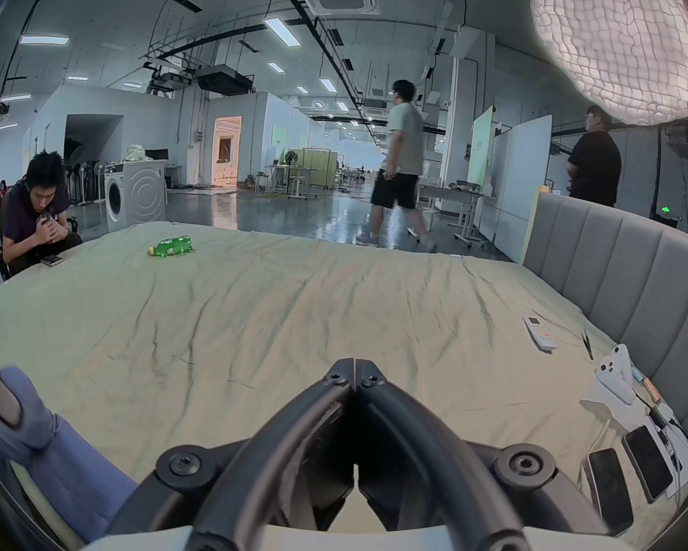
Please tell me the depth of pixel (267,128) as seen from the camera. 604.2 cm
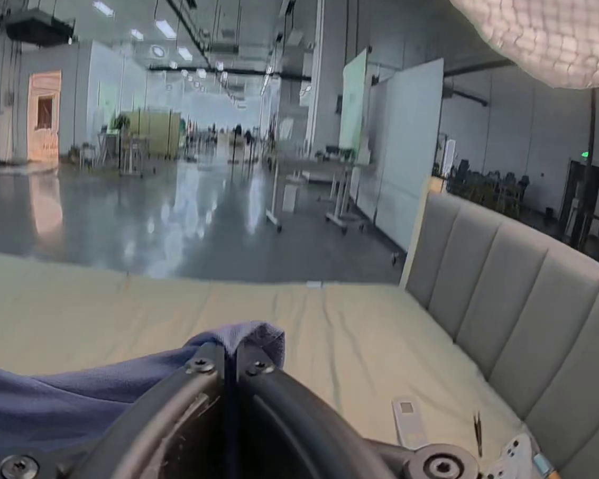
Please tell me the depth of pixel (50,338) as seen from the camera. 49.4 cm
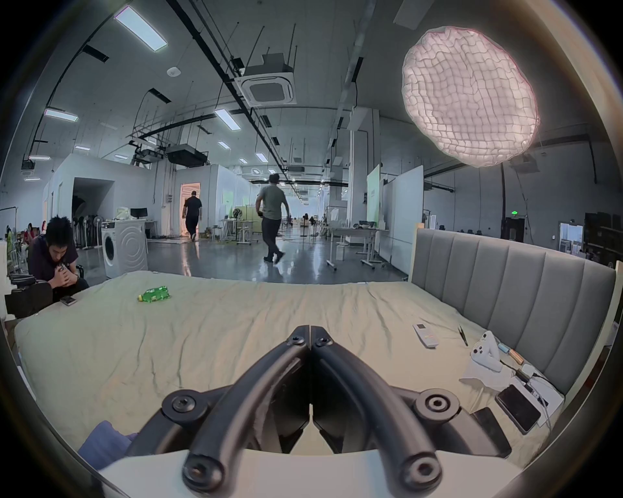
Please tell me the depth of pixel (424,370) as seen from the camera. 36.1 cm
